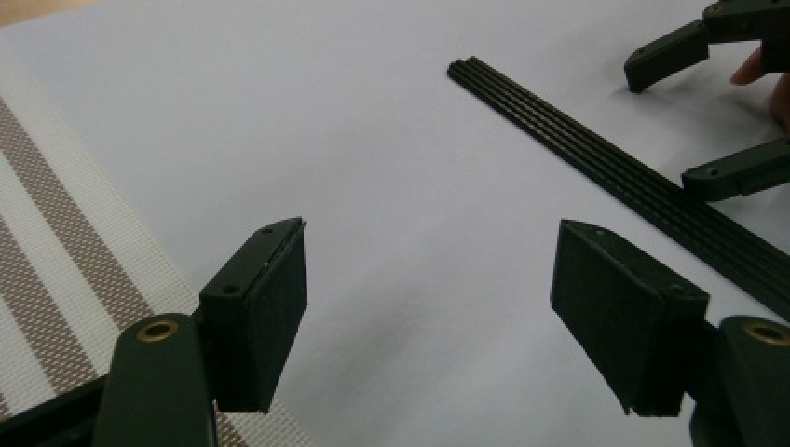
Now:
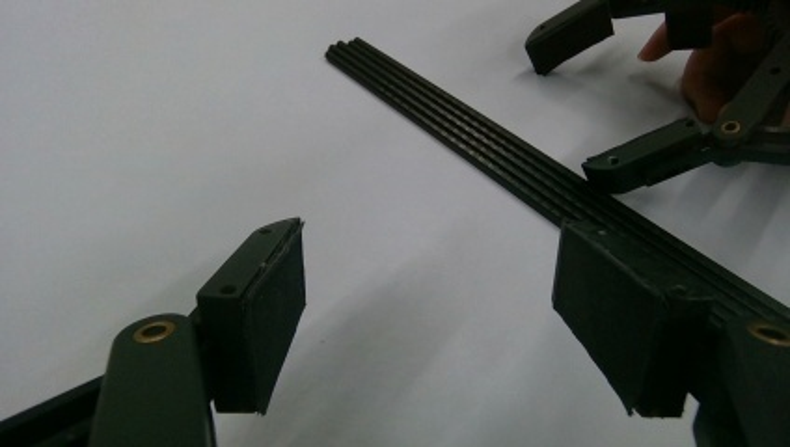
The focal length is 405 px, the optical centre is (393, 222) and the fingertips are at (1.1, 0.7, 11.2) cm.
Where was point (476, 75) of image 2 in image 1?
[576, 91]
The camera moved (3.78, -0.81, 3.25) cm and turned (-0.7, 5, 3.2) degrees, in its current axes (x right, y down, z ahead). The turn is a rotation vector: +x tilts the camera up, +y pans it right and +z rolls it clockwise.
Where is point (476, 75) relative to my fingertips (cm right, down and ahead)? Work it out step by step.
In image 1: (576, 91)
Lens distortion: small
Without the rotation = (576, 91) rotated by (0.7, -5, -3.2) degrees = (528, 81)
Shift in x = 528 - 476 = 52 px
Pixels from centre = 528 - 393 = 135 px
Depth = (focal length * move right - pixels from centre * move ahead) / shift = (405 * 3.78 - 135 * 3.25) / 52 = (1530.9 - 438.75) / 52 = 1092.15 / 52 = 21.0 cm
Right of the camera = (x - centre x) * depth / focal length = (476 - 393) * 21.0 / 405 = 4.3 cm
Down from the camera = (y - centre y) * depth / focal length = (75 - 222) * 21.0 / 405 = -7.6 cm
Offset = (right, down, depth) - fingertips = (4.3, -7.6, 21.0) - (1.1, 0.7, 11.2) = (3.2, -8.3, 9.8) cm
Between the fingers? no
